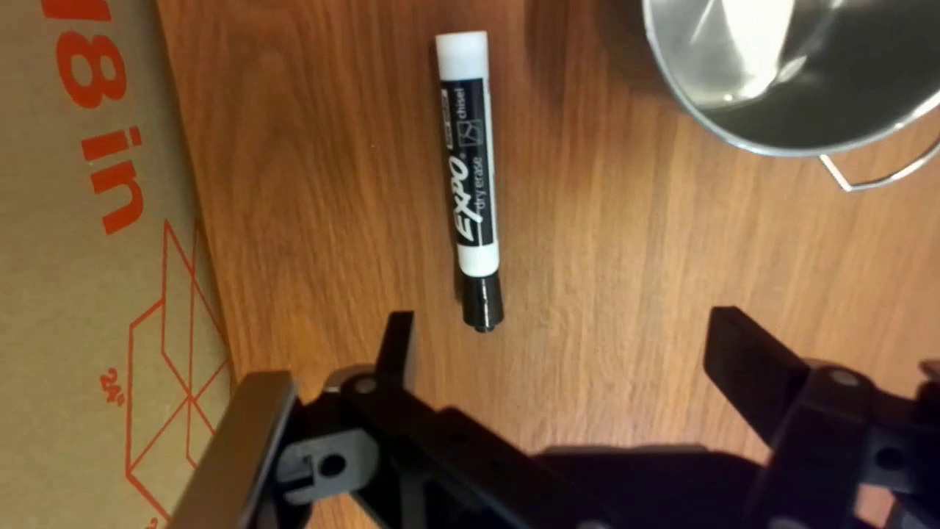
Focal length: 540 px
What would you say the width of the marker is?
1.7 cm

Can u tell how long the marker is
11.7 cm

